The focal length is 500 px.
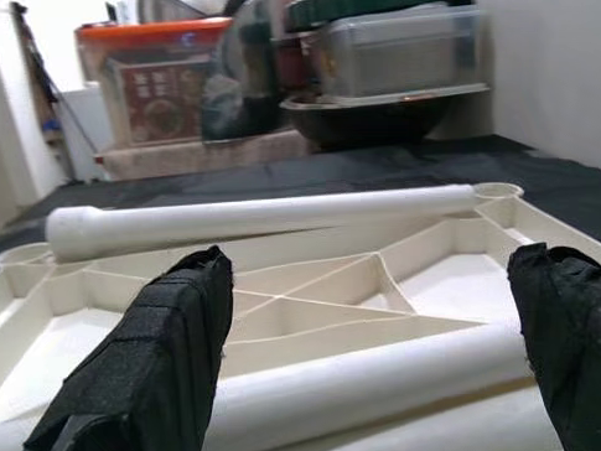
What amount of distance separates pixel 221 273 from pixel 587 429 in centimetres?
7.1

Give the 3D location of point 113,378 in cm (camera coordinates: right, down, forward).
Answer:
(-2.4, 2.0, 6.7)

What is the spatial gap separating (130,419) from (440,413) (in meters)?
0.17

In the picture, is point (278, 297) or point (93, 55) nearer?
point (278, 297)

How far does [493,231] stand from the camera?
1.464 ft

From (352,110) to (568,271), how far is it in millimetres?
863

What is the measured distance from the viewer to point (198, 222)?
18.82 inches

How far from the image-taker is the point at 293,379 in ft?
0.69

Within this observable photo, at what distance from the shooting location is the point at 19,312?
0.40 m

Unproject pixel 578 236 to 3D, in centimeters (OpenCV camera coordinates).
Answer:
(22.5, 0.8, 39.2)

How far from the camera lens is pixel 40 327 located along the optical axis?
413 millimetres

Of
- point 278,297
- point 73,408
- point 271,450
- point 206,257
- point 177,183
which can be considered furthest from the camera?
point 177,183

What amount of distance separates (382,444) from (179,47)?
1179mm

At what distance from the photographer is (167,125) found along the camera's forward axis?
1.27 meters

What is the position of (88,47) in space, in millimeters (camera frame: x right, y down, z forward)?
(-502, -424, 1202)

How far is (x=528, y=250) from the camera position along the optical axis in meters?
0.10

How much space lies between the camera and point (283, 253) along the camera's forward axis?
467 mm

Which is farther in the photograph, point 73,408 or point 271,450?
point 271,450

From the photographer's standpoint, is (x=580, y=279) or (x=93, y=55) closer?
(x=580, y=279)

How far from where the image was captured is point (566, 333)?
0.08 metres

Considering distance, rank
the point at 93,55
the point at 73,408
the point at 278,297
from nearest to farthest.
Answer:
the point at 73,408 → the point at 278,297 → the point at 93,55

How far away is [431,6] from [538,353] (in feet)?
3.03
